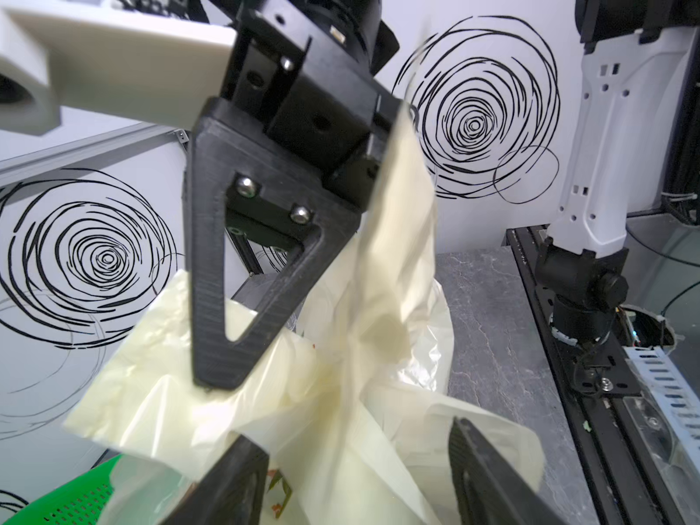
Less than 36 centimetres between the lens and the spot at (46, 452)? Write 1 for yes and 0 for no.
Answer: 0
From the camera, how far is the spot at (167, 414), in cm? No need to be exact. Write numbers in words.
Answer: ten centimetres
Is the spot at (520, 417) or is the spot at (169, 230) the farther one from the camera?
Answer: the spot at (169, 230)
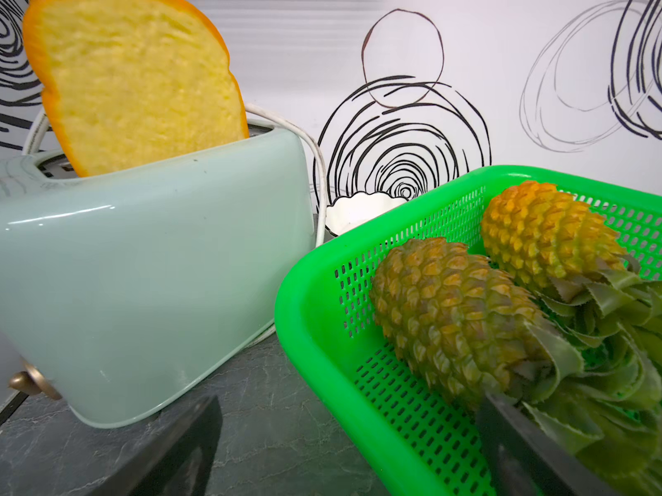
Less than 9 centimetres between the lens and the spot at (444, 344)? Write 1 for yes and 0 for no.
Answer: 0
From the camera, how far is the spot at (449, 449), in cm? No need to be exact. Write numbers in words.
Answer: eighteen centimetres
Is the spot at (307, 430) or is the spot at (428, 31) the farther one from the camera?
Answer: the spot at (428, 31)
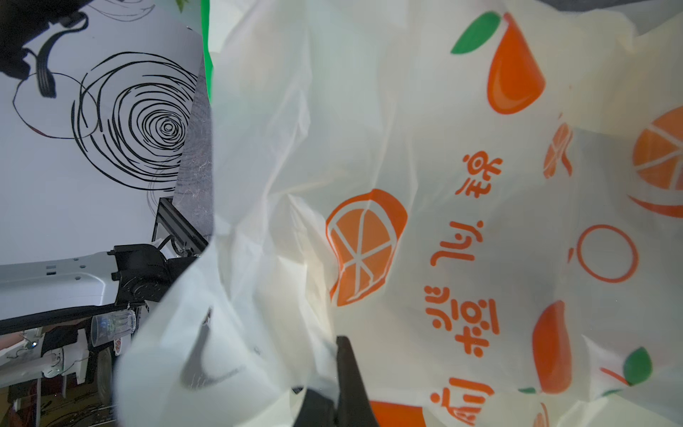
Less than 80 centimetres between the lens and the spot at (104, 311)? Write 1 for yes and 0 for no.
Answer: 1
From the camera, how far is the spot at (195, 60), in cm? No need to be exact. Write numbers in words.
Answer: sixty-two centimetres
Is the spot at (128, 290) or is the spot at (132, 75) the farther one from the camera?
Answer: the spot at (132, 75)
